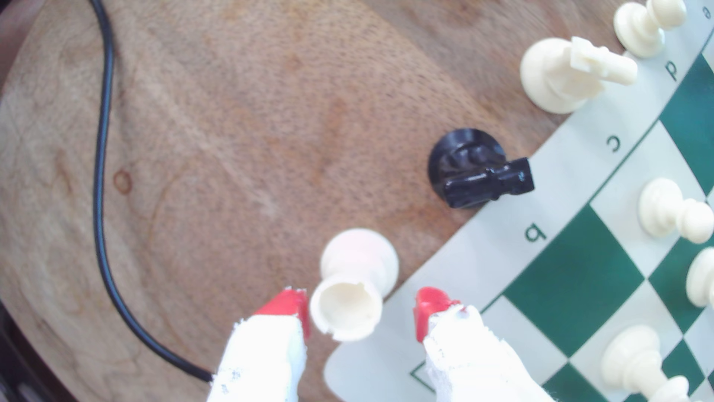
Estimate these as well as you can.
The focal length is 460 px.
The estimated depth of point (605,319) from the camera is 13.0 centimetres.
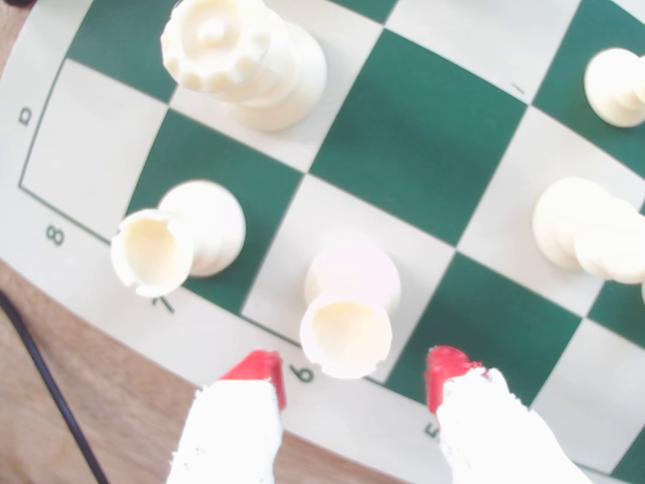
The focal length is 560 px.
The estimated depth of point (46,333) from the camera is 14.0 centimetres.
